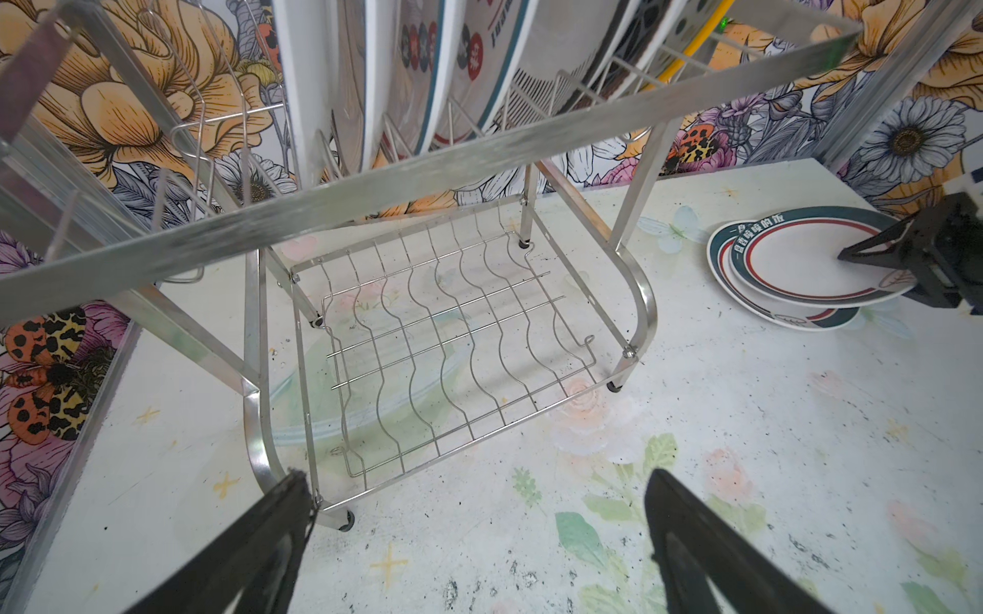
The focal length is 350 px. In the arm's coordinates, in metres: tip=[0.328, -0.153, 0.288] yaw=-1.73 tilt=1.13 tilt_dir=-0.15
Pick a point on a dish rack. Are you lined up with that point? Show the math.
Dish rack: pixel (455, 346)
Where the gripper would land if it went straight down: (481, 560)
Error right in the image ≈ -0.029 m
Error up in the image ≈ 0.204 m
Image right, in the arm's axes = (cos(yaw), sin(yaw)) = (cos(-1.73), sin(-1.73)) = (-0.159, -0.987)
Image up, in the arm's axes = (-sin(yaw), cos(yaw)) = (0.987, -0.159)
Move = error right × image right + error up × image up = -0.029 × (-0.159, -0.987) + 0.204 × (0.987, -0.159) = (0.206, -0.004) m
Target = tip + move = (0.328, -0.153) + (0.206, -0.004) = (0.534, -0.157) m
Distance to move = √(0.206² + (-0.004)²) = 0.206 m
Lined up (within 0.02 m)? 0.206 ≥ 0.02, so no
